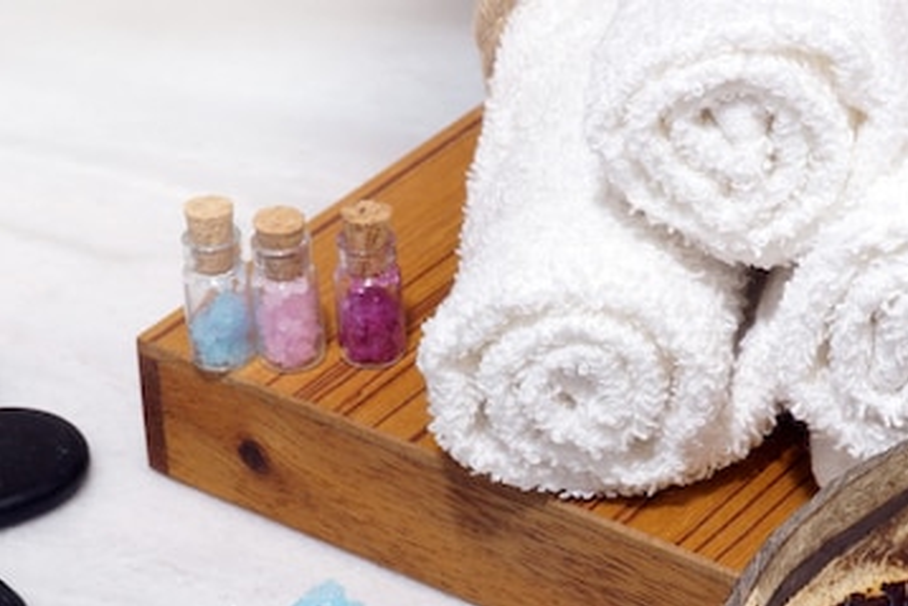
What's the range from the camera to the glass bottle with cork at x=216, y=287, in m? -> 0.83m.
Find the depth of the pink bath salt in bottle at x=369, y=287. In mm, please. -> 827mm.
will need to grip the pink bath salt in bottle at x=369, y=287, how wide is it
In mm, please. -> 14mm.
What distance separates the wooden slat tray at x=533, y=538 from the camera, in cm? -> 80cm.
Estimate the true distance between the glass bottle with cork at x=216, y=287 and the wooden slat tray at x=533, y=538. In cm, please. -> 9cm.
